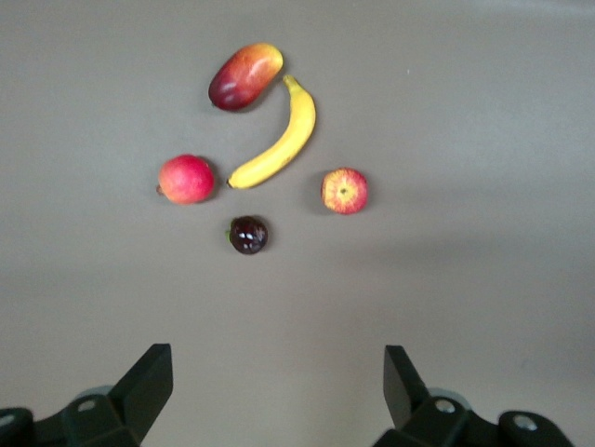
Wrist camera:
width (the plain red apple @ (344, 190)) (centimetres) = 6.6
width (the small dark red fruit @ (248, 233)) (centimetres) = 6.0
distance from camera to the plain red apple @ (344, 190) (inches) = 20.5
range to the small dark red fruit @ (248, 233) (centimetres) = 54.6
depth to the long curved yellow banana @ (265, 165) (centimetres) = 54.3
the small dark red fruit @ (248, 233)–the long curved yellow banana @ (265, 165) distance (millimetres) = 105
